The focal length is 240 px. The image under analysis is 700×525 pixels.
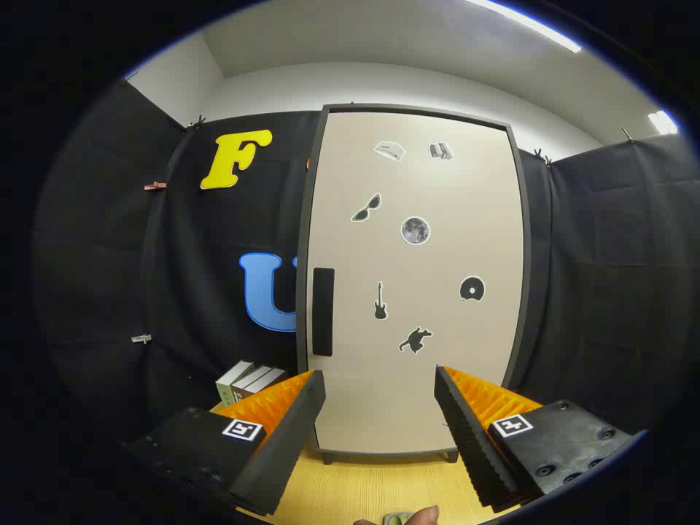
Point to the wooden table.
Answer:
[373, 492]

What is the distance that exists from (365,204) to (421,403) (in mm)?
393

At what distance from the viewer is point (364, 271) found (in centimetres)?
34.3

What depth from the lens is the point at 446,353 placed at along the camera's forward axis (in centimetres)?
32.8

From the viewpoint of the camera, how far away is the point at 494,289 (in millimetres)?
321

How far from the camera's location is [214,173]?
801mm

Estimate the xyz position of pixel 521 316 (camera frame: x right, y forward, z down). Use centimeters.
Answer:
(28.2, 31.3, 10.1)

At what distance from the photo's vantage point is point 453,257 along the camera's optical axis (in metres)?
0.33

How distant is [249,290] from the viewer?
2.624ft

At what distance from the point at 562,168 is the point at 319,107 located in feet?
4.06

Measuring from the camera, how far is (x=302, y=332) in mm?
348

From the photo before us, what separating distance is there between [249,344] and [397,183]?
0.81m

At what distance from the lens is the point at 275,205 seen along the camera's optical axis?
802mm

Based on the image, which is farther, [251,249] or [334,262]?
[251,249]

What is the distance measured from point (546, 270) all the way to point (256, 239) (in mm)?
1234

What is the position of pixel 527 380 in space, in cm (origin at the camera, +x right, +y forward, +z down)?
(85.9, 79.6, 67.6)

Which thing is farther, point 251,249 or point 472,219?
point 251,249
